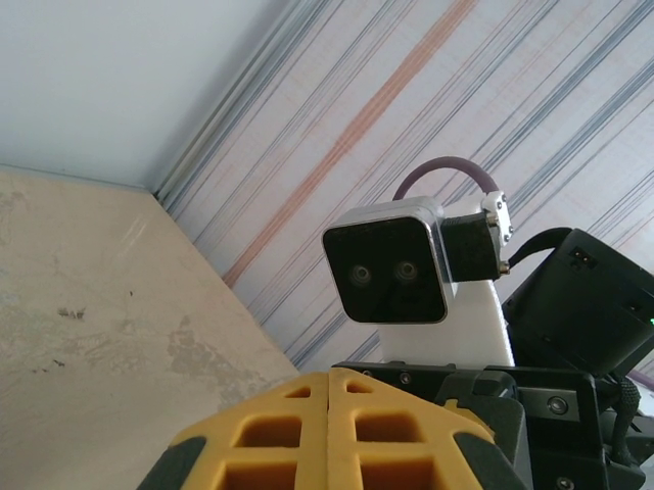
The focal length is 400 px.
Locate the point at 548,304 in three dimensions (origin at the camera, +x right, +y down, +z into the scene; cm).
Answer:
(10.7, 3.0, 18.8)

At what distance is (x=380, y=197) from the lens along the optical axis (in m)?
0.734

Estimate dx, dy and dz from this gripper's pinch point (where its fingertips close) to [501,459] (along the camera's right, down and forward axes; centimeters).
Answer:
(2.5, -0.3, -3.8)

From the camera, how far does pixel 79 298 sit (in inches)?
19.31

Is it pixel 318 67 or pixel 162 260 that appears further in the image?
pixel 318 67

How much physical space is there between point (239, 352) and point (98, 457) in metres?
0.279

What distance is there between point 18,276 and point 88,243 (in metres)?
0.132

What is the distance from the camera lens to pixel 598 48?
0.618 m

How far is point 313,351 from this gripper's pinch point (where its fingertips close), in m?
0.703

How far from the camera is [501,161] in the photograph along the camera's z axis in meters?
0.664

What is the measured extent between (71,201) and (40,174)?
0.211 feet

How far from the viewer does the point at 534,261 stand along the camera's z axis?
0.576 metres

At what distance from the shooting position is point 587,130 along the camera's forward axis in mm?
623

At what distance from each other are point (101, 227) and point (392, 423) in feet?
2.197

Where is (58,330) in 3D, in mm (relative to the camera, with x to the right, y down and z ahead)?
(-292, 97, 436)

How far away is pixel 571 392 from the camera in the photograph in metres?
0.130

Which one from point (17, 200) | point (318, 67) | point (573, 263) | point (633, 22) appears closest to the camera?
point (573, 263)

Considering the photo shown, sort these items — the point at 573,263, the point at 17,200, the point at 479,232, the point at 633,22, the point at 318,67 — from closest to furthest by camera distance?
the point at 479,232 → the point at 573,263 → the point at 17,200 → the point at 633,22 → the point at 318,67

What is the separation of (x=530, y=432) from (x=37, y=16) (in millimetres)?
721

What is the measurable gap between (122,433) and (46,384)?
0.285 feet

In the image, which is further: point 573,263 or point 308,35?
point 308,35

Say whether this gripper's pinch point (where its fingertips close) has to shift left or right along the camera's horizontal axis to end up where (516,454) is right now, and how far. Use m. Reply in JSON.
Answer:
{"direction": "right", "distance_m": 0.047}

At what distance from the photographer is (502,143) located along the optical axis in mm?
664

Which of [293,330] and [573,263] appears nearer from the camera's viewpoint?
[573,263]

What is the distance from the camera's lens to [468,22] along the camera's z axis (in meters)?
0.683

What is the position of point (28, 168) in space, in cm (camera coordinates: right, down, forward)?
(-51.1, -12.8, 68.3)

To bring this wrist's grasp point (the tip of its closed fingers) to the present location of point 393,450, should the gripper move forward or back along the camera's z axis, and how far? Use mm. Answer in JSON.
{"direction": "back", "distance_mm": 34}
